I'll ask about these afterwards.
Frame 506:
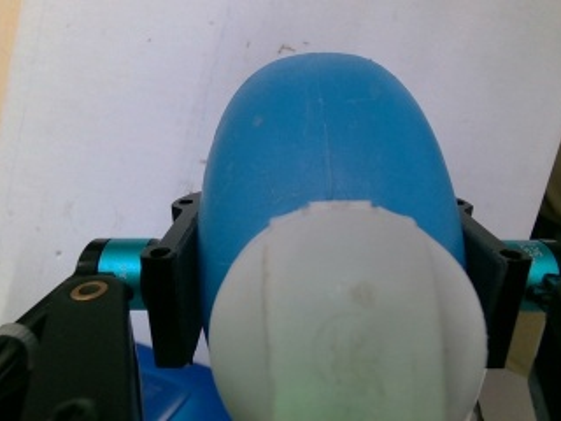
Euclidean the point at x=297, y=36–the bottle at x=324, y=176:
30cm
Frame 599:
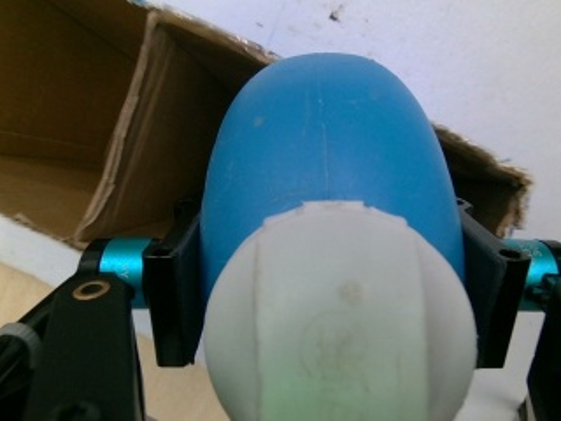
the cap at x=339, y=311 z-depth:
5cm
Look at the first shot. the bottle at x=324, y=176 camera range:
8cm
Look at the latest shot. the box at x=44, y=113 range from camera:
24cm
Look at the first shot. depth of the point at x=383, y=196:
8cm
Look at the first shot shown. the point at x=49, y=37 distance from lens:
36cm
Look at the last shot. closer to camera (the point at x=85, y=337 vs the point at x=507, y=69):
The point at x=85, y=337
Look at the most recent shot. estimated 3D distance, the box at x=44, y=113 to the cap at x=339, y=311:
25cm
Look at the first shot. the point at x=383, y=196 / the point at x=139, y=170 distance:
32cm
